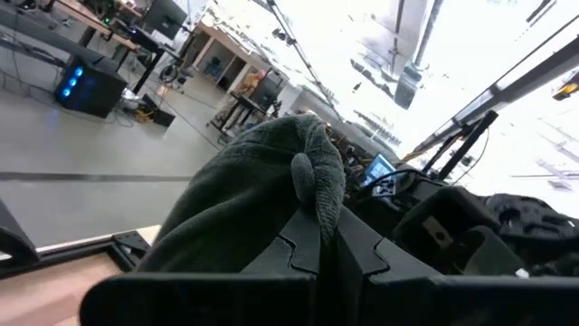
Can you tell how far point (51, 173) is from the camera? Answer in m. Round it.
2.0

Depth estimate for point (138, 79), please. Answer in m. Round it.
4.4

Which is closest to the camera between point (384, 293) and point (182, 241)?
point (384, 293)

